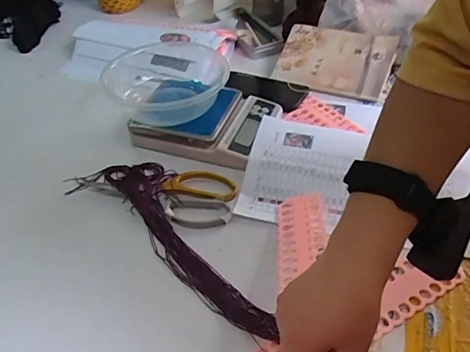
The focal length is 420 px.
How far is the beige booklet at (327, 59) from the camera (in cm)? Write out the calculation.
Edge pixels: (281, 52), (390, 70)
True size ≈ 20.4 cm
Size in pixels = √((390 − 281)² + (70 − 52)²) = 110 px
Depth = focal length × true size ÷ size in pixels = 420 × 20.4 ÷ 110 = 77.9 cm
